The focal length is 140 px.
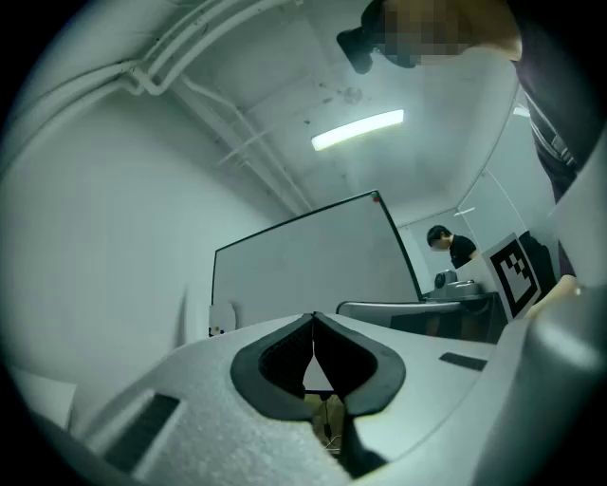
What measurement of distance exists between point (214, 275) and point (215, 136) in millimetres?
2257

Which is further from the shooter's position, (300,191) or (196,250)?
(300,191)

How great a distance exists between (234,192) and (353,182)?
2.535 meters

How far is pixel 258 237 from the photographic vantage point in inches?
36.54

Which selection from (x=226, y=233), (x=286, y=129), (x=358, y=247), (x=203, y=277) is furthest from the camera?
(x=286, y=129)

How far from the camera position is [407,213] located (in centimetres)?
388.8

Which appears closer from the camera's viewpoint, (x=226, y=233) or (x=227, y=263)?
(x=227, y=263)

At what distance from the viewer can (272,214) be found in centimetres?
300.4

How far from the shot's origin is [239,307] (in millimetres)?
782

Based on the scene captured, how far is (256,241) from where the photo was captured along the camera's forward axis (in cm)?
92.2

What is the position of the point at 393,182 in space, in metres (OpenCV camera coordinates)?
(2.150, -1.472, 3.064)

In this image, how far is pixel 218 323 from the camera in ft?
2.591

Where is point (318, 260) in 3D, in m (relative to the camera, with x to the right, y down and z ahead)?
(0.063, 0.091, 0.712)

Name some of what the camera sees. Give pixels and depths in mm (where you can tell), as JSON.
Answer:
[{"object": "whiteboard", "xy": [304, 270], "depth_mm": 720}, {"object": "person", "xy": [453, 248]}]

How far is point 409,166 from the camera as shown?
2649 mm

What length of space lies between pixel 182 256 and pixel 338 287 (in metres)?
1.328

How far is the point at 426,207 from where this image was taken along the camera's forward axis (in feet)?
11.958

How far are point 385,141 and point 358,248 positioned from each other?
2.870 meters
